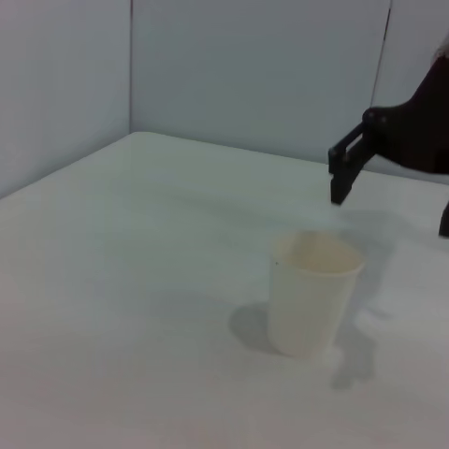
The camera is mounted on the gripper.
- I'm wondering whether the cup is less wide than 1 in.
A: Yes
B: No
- B
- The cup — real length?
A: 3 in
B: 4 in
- B
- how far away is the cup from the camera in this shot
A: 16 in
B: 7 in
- A
